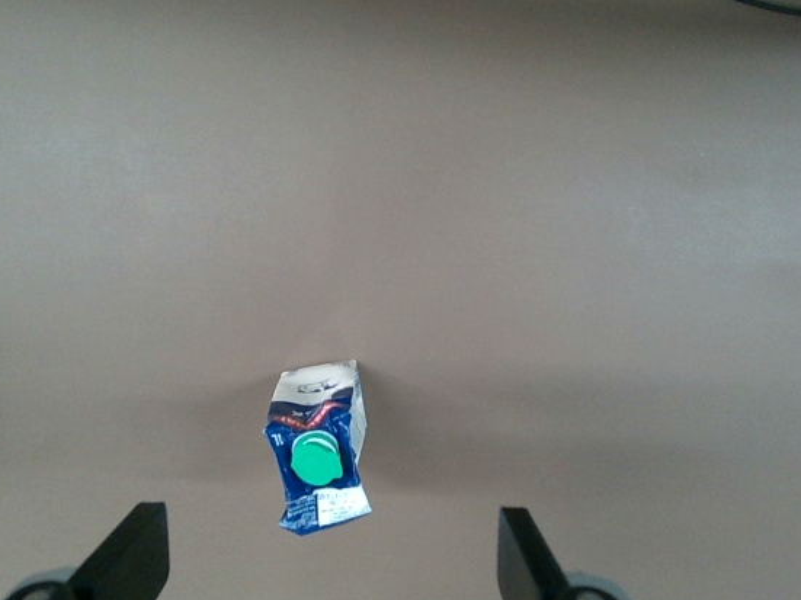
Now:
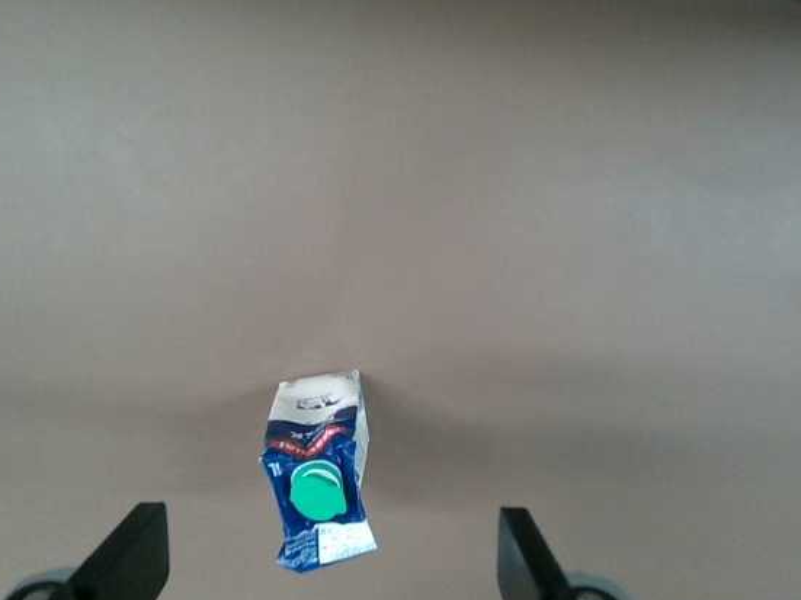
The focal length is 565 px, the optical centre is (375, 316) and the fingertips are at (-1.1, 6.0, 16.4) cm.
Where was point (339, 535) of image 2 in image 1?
[336, 499]
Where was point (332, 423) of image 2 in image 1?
[329, 400]
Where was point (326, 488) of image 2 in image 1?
[324, 454]
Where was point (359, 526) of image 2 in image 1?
[355, 491]
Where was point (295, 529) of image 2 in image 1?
[296, 494]
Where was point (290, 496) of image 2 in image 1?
[291, 463]
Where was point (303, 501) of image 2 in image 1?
[302, 467]
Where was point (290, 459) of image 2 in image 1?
[290, 431]
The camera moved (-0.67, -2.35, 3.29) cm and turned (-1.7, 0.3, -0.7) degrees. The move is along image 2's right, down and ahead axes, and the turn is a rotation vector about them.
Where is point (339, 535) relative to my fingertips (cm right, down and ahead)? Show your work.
Match in image 1: (336, 499)
Lens distortion: small
Without the rotation = (336, 499) rotated by (1.7, -0.3, 0.7) degrees = (331, 480)
Disparity in y = 480 - 535 = -55 px
Pixels from centre = 480 - 316 = 164 px
Depth = (focal length * move down - pixels from centre * move ahead) / disparity = (565 * (-2.35) - 164 * 3.29) / (-55) = (-1327.75 - 539.56) / (-55) = -1867.31 / (-55) = 34.0 cm
Right of the camera = (x - centre x) * depth / focal length = (339 - 375) * 34.0 / 565 = -2.2 cm
Down from the camera = (y - centre y) * depth / focal length = (535 - 316) * 34.0 / 565 = 13.2 cm
From the fingertips = (right, down, depth) - fingertips = (-2.2, 13.2, 34.0) - (-1.1, 6.0, 16.4) = (-1.1, 7.2, 17.6) cm
Between the fingers? no
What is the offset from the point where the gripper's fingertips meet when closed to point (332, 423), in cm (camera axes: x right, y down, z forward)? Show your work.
Match in image 1: (329, 400)
Lens distortion: small
Without the rotation = (329, 400) rotated by (1.7, -0.3, 0.7) degrees = (325, 382)
Disparity in y = 382 - 423 = -41 px
Pixels from centre = 382 - 316 = 66 px
Depth = (focal length * move down - pixels from centre * move ahead) / disparity = (565 * (-2.35) - 66 * 3.29) / (-41) = (-1327.75 - 217.14) / (-41) = -1544.89 / (-41) = 37.7 cm
Right of the camera = (x - centre x) * depth / focal length = (332 - 375) * 37.7 / 565 = -2.9 cm
Down from the camera = (y - centre y) * depth / focal length = (423 - 316) * 37.7 / 565 = 7.1 cm
From the fingertips = (right, down, depth) - fingertips = (-2.9, 7.1, 37.7) - (-1.1, 6.0, 16.4) = (-1.8, 1.1, 21.3) cm
Between the fingers? no
